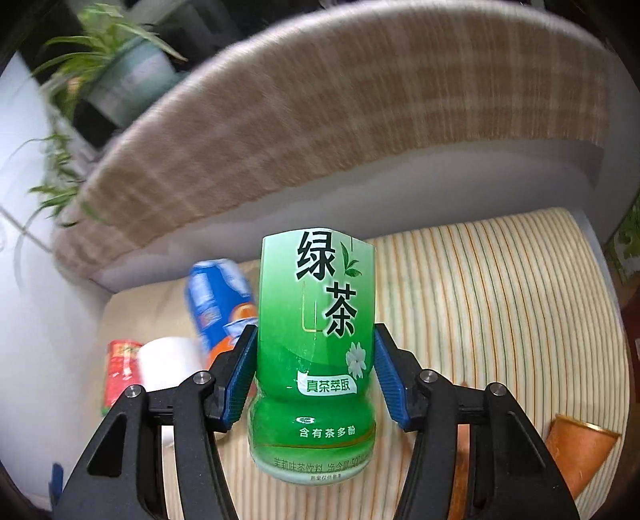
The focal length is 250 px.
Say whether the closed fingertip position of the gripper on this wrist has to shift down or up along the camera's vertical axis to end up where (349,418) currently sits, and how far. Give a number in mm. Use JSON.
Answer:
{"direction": "down", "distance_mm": 24}

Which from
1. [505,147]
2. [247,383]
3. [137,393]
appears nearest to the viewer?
[137,393]

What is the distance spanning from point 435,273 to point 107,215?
0.382 meters

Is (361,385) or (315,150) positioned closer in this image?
(361,385)

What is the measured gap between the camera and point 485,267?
0.174 meters

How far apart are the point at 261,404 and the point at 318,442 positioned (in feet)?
0.096

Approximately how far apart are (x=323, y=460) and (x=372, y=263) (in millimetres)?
89

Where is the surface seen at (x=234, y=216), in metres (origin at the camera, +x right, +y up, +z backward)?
(-0.090, 0.055, -0.259)

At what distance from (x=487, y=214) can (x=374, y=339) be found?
9.72 inches

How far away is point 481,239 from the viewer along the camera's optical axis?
0.610ft

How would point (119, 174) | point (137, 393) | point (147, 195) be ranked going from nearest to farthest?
point (137, 393)
point (119, 174)
point (147, 195)

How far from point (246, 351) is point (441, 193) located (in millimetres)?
230

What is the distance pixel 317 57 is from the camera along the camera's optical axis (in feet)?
0.382

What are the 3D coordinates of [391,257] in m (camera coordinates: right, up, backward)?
(0.068, 0.008, -0.214)

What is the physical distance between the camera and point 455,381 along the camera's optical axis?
145 millimetres

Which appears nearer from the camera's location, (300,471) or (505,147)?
(300,471)

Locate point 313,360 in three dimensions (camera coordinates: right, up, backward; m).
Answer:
(-0.001, -0.037, -0.091)

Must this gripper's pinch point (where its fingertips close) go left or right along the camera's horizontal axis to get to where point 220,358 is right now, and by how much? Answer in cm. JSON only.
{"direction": "left", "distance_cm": 3.9}

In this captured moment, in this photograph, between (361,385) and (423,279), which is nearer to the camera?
(361,385)

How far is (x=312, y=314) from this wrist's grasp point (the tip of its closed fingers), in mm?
38

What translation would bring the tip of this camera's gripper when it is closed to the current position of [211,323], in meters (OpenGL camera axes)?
(-0.081, -0.008, -0.045)

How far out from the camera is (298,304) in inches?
3.84

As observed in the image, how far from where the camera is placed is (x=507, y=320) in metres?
0.147

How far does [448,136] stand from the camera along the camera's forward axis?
165 millimetres

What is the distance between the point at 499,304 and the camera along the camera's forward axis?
6.12 inches

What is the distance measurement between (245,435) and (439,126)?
1.033 feet

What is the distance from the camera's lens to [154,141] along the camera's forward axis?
160mm
